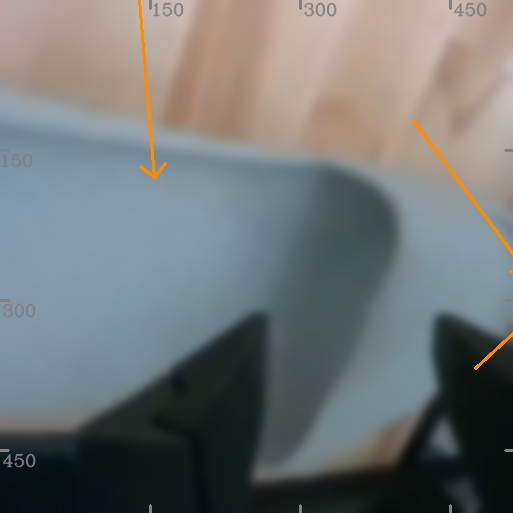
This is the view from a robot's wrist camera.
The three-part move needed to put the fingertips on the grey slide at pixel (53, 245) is 0.079 m to the left, 0.013 m up and 0.023 m forward.
